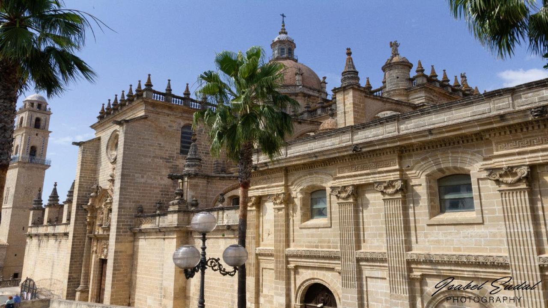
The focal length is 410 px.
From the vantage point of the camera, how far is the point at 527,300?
909cm

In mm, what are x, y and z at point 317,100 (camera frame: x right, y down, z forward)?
(4335, -5317, 40594)

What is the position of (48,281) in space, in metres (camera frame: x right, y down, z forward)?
(-18.75, 10.61, 33.78)

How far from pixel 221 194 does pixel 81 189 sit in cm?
1314

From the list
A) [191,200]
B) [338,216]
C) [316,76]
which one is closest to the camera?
[338,216]

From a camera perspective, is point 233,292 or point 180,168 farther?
point 180,168

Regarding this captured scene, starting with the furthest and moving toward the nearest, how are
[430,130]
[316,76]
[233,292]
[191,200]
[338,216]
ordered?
[316,76] > [191,200] > [233,292] > [338,216] > [430,130]

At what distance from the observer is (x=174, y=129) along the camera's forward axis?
26.9 metres

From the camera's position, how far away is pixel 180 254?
8.86 meters

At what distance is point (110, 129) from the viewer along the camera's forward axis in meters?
29.7

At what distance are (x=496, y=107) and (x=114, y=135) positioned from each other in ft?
84.0

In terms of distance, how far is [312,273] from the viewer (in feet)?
45.5

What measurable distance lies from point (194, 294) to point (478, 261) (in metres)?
13.1

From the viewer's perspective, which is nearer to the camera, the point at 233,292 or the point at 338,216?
the point at 338,216

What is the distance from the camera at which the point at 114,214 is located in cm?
2398

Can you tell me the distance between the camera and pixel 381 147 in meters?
12.2

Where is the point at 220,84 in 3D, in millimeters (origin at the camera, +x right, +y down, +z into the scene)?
(-1742, -2242, 13195)

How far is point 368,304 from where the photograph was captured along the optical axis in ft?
39.9

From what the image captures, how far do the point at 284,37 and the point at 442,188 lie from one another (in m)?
41.5

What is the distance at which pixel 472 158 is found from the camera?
34.5 ft

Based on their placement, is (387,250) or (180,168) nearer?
(387,250)

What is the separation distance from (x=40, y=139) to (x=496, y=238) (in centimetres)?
5426

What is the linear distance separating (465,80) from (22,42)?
33641 mm
